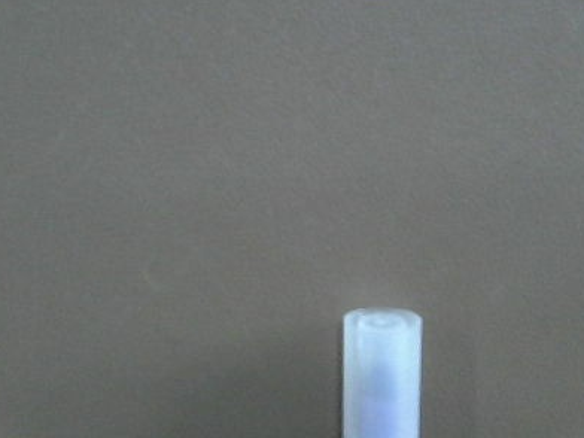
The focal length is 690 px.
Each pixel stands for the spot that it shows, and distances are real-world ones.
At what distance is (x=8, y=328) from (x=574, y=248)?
0.392 ft

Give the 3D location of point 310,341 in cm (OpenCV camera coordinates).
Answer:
(0.4, 2.6, 14.6)

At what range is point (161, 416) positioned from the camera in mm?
151

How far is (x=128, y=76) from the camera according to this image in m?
0.14

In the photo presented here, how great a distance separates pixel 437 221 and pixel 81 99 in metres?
0.08

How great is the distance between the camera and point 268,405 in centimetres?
14.9

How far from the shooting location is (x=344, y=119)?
13.7 cm

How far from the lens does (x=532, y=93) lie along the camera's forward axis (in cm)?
13.5

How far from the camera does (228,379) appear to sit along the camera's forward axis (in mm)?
149

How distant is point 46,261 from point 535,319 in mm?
103

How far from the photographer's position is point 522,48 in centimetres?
13.3

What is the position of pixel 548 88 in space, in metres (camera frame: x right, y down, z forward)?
(0.051, -0.026, 0.135)

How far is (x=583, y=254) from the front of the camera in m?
0.14

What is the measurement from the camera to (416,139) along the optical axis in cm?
13.8

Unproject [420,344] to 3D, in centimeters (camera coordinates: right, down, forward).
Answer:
(2.7, 2.6, 14.5)

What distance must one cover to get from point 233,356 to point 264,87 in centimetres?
5.7

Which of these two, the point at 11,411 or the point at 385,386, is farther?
the point at 11,411

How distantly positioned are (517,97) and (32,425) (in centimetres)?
12.3
